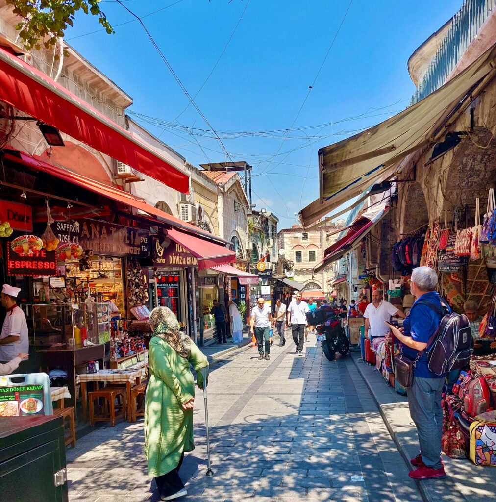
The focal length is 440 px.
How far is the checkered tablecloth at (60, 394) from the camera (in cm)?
516.8
